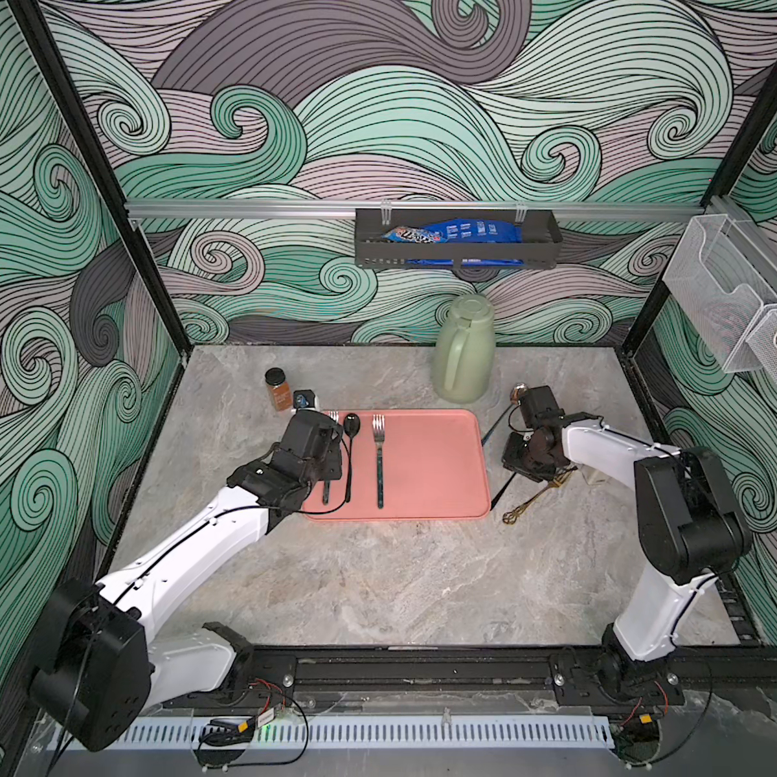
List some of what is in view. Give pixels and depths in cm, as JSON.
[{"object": "silver fork dark handle", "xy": [379, 421], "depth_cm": 105.8}, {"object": "pink plastic tray", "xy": [422, 465], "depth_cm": 99.4}, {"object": "orange spice jar black lid", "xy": [275, 376], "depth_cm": 104.0}, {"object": "white perforated cable duct", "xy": [147, 730], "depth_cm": 70.8}, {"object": "blue snack bag", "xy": [453, 230], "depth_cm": 94.5}, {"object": "black base rail", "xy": [325, 680], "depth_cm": 75.9}]
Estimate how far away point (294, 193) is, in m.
0.954
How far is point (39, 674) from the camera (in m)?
0.418
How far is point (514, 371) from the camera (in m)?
1.186
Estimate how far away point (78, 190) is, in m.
0.858
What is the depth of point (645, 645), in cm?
61.5
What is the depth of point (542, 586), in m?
0.849
